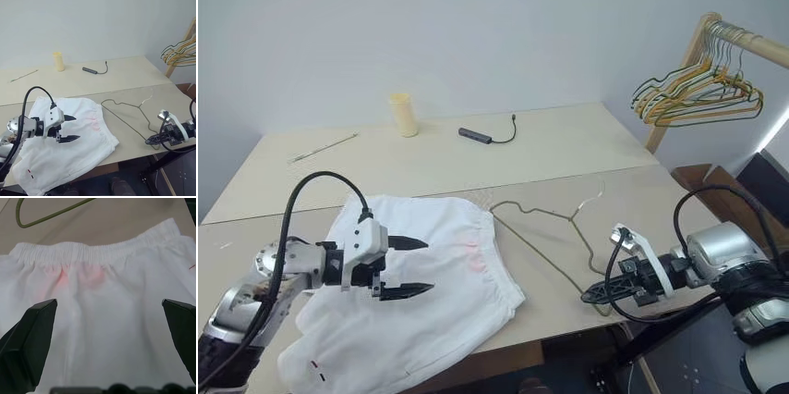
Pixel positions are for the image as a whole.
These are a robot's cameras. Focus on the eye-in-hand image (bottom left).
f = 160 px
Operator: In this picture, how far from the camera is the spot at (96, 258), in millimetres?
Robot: 217
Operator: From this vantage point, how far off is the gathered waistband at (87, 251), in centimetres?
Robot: 22.1
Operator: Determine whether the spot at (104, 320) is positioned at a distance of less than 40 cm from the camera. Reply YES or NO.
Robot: YES
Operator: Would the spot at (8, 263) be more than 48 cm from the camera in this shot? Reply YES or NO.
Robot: NO
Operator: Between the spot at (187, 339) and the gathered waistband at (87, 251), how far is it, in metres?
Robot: 0.174
